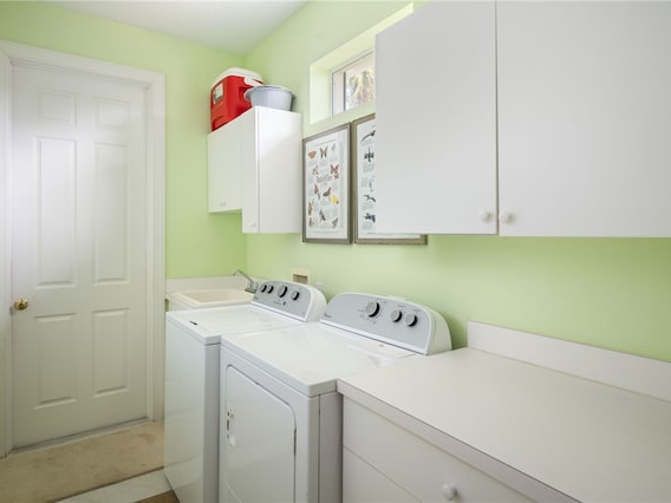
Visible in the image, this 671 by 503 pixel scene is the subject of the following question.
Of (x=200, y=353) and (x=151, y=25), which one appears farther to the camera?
(x=151, y=25)

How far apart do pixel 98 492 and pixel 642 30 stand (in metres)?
2.81

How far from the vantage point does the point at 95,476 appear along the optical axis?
2.29 m

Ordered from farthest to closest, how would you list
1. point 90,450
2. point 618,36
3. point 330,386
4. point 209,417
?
point 90,450, point 209,417, point 330,386, point 618,36

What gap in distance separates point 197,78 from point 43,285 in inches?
67.6

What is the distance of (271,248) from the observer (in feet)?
9.56

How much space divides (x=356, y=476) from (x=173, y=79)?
2825 millimetres

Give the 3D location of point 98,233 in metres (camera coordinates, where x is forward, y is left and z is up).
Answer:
(2.76, 1.54, 0.12)

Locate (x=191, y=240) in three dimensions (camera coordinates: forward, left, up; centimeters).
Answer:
(305, 104, 8)

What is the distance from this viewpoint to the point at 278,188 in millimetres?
2386

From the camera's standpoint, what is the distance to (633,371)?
1089mm

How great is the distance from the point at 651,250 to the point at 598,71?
510mm

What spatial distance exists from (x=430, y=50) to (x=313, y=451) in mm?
1202

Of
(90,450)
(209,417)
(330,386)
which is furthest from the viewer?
(90,450)

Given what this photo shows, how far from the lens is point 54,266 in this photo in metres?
2.63

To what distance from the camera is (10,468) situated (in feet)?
7.77

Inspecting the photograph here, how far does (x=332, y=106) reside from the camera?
2.45m

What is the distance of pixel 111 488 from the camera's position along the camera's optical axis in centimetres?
220

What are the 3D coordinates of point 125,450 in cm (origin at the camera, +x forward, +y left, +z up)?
(255, 126, -120)

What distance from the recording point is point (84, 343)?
2732mm

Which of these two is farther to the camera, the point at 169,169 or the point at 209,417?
the point at 169,169

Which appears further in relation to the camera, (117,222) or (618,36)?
(117,222)

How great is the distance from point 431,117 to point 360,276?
101 cm
